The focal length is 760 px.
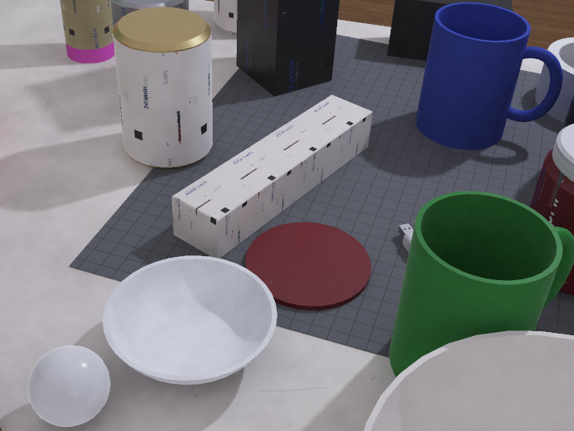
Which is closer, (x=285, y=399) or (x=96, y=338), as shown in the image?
(x=285, y=399)

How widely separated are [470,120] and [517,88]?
142mm

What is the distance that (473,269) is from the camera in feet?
1.541

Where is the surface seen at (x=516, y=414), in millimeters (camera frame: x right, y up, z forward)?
(122, -105, 401)

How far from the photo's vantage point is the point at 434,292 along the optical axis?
0.398 metres

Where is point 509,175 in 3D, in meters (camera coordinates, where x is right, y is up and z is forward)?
(0.187, 0.034, 0.636)

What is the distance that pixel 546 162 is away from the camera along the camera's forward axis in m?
0.505

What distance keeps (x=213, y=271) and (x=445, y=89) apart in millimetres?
273

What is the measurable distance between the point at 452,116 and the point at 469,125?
0.017 meters

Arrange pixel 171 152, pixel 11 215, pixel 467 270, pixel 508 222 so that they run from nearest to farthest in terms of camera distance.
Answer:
pixel 508 222, pixel 467 270, pixel 11 215, pixel 171 152

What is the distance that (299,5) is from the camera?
0.677m

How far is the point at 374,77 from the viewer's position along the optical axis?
76.2 cm

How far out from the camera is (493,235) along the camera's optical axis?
45.0 cm

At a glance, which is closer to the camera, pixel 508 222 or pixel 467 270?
pixel 508 222

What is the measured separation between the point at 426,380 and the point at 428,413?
20mm

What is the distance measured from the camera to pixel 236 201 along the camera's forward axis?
1.733 feet

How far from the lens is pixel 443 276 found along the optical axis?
1.274 ft
